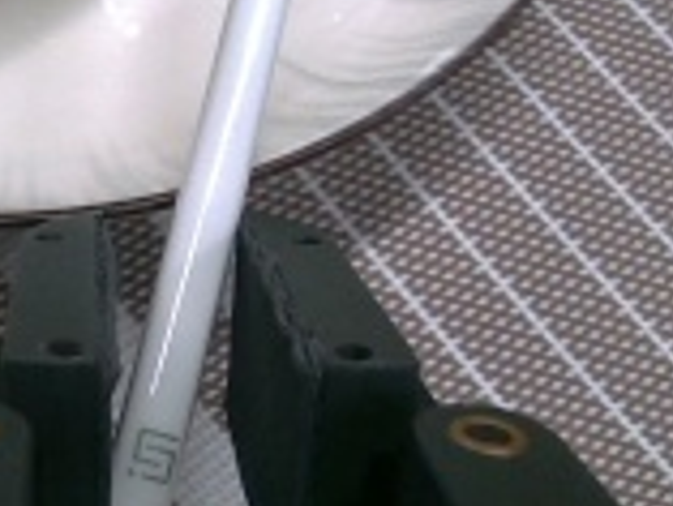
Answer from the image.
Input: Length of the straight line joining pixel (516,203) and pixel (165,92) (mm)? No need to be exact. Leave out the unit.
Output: 57
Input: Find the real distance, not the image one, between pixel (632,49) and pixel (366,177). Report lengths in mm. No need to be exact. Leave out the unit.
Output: 51
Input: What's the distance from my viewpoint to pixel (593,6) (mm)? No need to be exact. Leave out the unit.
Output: 168
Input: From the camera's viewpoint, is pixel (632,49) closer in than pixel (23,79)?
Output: Nope
